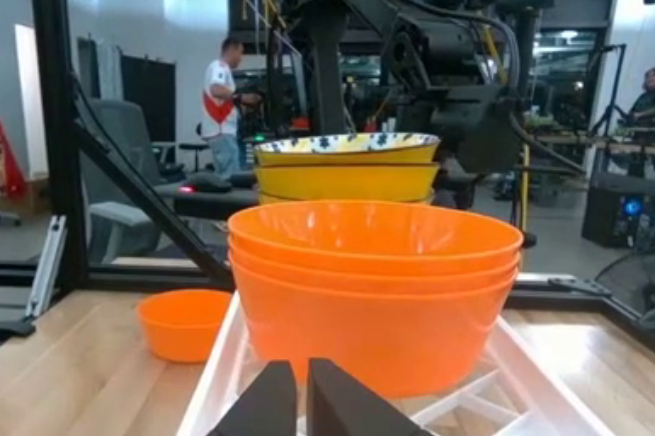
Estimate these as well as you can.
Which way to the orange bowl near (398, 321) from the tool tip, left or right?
Right.
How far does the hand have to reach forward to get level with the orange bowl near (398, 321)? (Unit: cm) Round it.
Around 5 centimetres.
